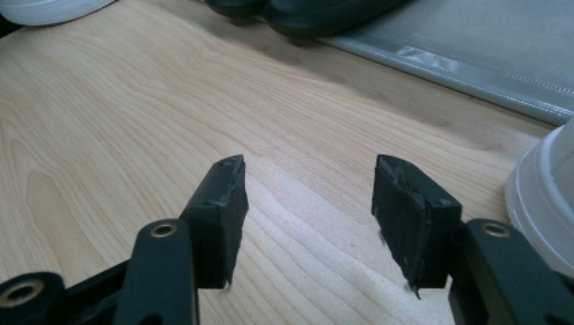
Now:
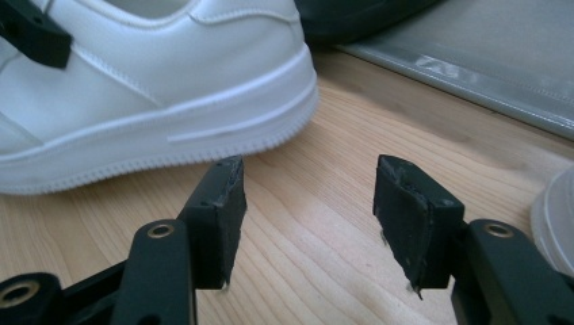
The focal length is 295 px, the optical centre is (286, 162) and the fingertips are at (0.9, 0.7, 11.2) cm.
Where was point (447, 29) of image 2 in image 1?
[427, 20]
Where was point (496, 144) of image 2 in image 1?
[473, 127]
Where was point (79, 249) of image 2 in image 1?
[69, 242]
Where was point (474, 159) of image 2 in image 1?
[453, 141]
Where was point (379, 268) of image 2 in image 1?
[363, 247]
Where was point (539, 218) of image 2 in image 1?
[511, 192]
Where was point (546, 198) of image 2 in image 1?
[517, 173]
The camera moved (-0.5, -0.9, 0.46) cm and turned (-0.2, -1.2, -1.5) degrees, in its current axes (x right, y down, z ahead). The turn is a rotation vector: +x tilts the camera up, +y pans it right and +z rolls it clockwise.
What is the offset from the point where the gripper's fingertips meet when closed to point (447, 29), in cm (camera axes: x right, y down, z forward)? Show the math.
In image 1: (427, 20)
Lens distortion: small
Without the rotation = (427, 20) rotated by (0.2, 1.2, 1.5) degrees = (439, 21)
Disparity in x = 439 − 447 = -8 px, too small to triangulate
Depth ≈ 25.2 cm
Right of the camera ≈ 13.9 cm
Down from the camera ≈ -11.5 cm
Offset = (right, down, depth) − fingertips = (13.9, -11.5, 25.2) − (0.9, 0.7, 11.2) = (13.0, -12.2, 14.0) cm
Is that point where the fingertips would close? no
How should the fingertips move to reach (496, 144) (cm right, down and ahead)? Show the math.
In image 1: (473, 127)
Lens distortion: small
Without the rotation = (473, 127) rotated by (0.2, 1.2, 1.5) degrees = (483, 131)
Disparity in x = 483 − 496 = -13 px
Pixels from centre = 483 − 286 = 197 px
Depth = (focal length × move right − pixels from centre × move ahead) ÷ disparity = (295 × (-0.5) − 197 × 0.46) ÷ (-13) = (-147.5 − 90.62) ÷ (-13) = -238.12 ÷ (-13) = 18.3 cm
Right of the camera = (x − centre x) × depth ÷ focal length = (496 − 286) × 18.3 ÷ 295 = 13.0 cm
Down from the camera = (y − centre y) × depth ÷ focal length = (144 − 162) × 18.3 ÷ 295 = -1.1 cm
Offset = (right, down, depth) − fingertips = (13.0, -1.1, 18.3) − (0.9, 0.7, 11.2) = (12.1, -1.8, 7.1) cm
Is that point where the fingertips would close? no
